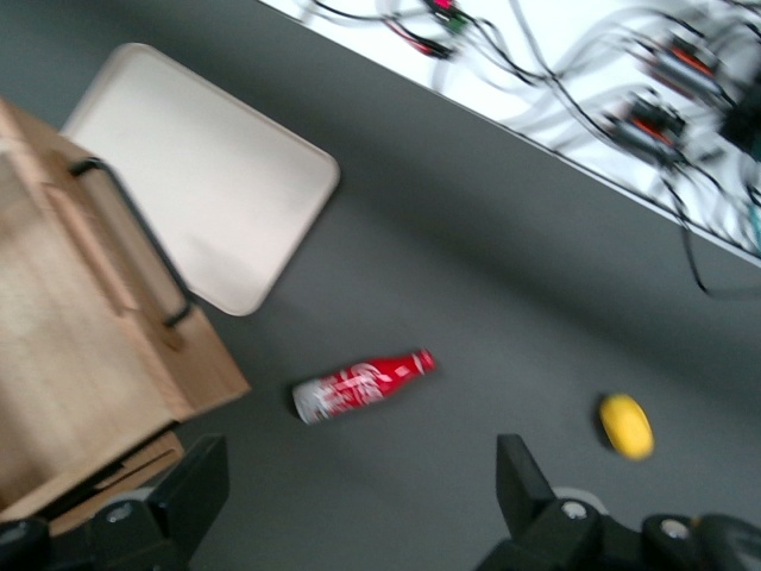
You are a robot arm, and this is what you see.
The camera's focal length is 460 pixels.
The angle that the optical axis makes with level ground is 86 degrees.
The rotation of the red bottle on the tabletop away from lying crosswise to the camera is 20 degrees.
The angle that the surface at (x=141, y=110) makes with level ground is 0 degrees.
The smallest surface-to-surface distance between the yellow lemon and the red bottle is 232 mm.
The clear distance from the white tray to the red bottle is 126 mm.
